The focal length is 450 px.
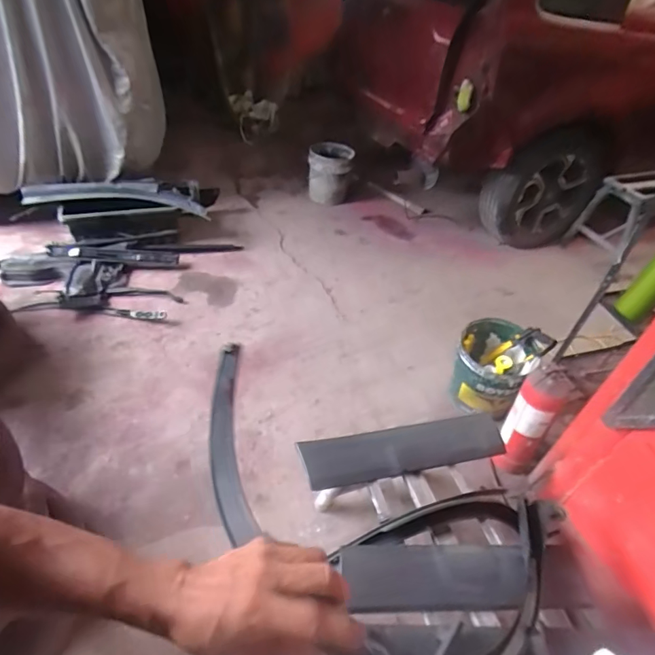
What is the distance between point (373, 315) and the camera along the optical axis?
7.157 ft

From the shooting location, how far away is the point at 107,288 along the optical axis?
2.08 meters

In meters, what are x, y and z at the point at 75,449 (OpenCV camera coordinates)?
(-0.871, 0.421, 1.569)

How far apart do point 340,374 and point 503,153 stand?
1.47 metres

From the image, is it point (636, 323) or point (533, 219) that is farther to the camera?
point (533, 219)

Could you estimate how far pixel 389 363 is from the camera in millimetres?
1969

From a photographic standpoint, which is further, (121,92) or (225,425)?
(121,92)

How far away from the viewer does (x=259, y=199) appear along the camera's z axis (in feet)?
9.29

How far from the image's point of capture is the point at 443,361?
194.9 cm

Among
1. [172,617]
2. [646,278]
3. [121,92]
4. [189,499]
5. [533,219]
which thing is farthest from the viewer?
[533,219]

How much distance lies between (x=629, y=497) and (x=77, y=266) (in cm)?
221.9

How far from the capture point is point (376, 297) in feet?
7.42

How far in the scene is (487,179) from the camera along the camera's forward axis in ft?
8.32

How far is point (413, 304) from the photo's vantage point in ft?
7.32

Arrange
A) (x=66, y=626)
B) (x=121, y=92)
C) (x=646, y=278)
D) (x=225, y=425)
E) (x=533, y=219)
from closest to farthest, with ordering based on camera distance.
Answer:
(x=225, y=425) → (x=66, y=626) → (x=646, y=278) → (x=121, y=92) → (x=533, y=219)

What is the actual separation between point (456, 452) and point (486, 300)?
1196 millimetres

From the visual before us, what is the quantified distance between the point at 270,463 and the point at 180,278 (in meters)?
1.05

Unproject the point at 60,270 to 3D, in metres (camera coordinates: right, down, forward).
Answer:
(-1.201, -0.255, 2.042)

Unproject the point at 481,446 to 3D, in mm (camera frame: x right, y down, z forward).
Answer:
(435, 335, 1284)

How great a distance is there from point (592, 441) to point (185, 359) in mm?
1484

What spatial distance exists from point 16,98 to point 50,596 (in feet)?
8.04

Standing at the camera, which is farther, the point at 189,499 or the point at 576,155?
the point at 576,155

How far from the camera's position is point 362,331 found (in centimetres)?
208.3
